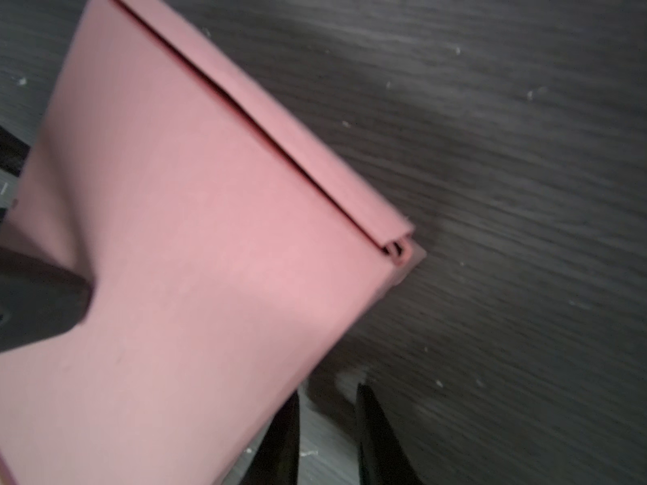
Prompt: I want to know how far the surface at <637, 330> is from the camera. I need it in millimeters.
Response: 71 millimeters.

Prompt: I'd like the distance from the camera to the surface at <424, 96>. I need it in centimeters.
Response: 8.5 centimeters.

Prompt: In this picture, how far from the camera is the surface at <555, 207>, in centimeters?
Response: 7.5 centimeters.

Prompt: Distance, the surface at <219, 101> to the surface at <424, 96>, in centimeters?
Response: 6.1 centimeters.

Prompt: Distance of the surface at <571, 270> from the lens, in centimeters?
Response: 7.5 centimeters.

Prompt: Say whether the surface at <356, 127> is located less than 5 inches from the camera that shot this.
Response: Yes.

